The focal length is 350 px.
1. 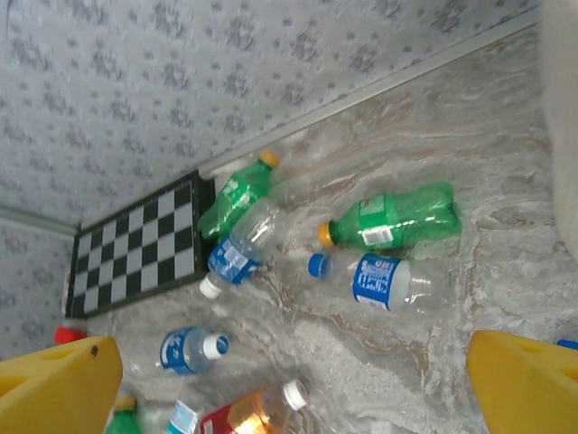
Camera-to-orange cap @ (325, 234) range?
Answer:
17 inches.
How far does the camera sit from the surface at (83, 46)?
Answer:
17 inches.
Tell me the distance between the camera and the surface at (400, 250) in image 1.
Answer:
17 inches.
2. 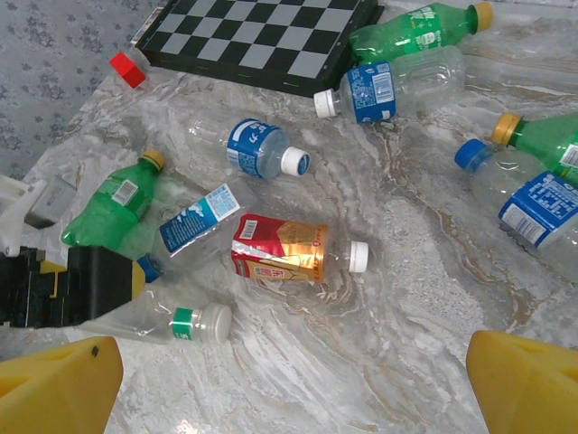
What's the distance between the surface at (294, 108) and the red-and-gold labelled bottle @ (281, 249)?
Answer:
9 inches.
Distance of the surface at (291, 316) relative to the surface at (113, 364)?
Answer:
11 inches.
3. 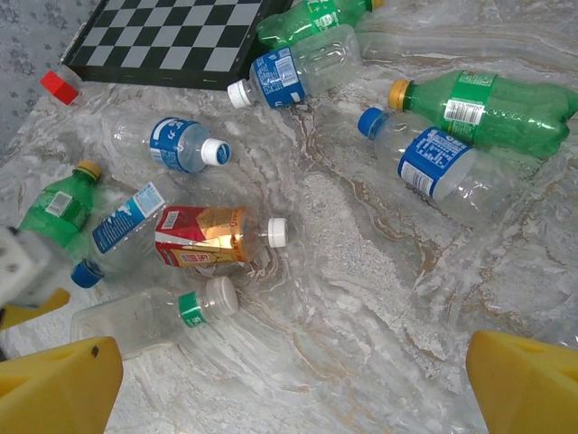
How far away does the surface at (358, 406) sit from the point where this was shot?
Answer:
12 inches.
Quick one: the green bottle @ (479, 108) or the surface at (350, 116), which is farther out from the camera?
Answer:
The surface at (350, 116).
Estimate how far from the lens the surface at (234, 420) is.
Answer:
13 inches.
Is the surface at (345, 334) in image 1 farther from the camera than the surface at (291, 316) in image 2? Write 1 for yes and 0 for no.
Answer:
1
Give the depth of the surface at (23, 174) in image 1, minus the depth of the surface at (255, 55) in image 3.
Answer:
8 inches.
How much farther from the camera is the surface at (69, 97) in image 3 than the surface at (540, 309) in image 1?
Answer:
11 inches.
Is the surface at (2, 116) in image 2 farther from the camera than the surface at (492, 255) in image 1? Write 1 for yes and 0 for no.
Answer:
1
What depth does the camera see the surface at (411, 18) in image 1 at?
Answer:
17 inches.
